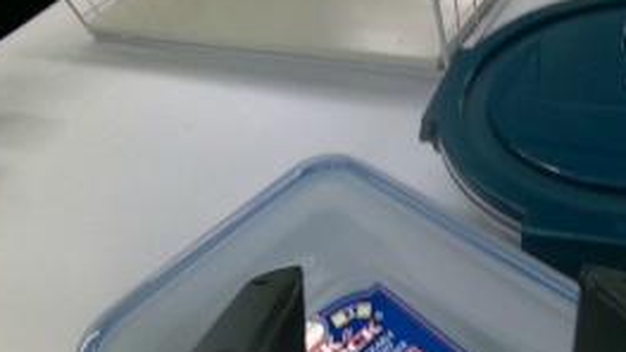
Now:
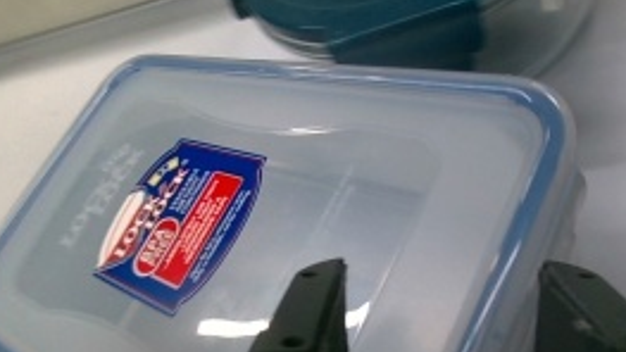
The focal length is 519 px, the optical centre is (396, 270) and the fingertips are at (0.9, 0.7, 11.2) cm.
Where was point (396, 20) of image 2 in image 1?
[608, 238]
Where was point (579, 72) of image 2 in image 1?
out of view
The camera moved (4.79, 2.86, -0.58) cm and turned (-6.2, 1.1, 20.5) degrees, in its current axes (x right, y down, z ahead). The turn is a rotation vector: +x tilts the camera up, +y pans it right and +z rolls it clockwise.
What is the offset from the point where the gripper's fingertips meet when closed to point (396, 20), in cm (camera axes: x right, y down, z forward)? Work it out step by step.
In image 1: (608, 238)
Lens distortion: small
Without the rotation = (608, 238) rotated by (6.2, -1.1, -20.5) degrees = (566, 111)
Shift in x = 566 - 396 = 170 px
Pixels from centre = 566 - 396 = 170 px
Depth = (focal length * move right - pixels from centre * move ahead) / shift = (519 * 4.79 - 170 * (-0.58)) / 170 = (2486.01 - (-98.6)) / 170 = 2584.61 / 170 = 15.2 cm
Right of the camera = (x - centre x) * depth / focal length = (396 - 396) * 15.2 / 519 = 0.0 cm
Down from the camera = (y - centre y) * depth / focal length = (20 - 270) * 15.2 / 519 = -7.3 cm
Offset = (right, down, depth) - fingertips = (0.0, -7.3, 15.2) - (0.9, 0.7, 11.2) = (-0.9, -8.0, 4.0) cm
Would the fingertips close on that exact spot? no
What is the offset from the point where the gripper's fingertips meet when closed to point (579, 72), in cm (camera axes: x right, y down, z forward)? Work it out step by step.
In image 1: out of view, so can't triangulate
Depth: about 19.8 cm
Right of the camera = (x - centre x) * depth / focal length = (579 - 396) * 19.8 / 519 = 7.0 cm
Down from the camera = (y - centre y) * depth / focal length = (72 - 270) * 19.8 / 519 = -7.6 cm
Offset = (right, down, depth) - fingertips = (7.0, -7.6, 19.8) - (0.9, 0.7, 11.2) = (6.1, -8.3, 8.6) cm
Would the fingertips close on that exact spot? no
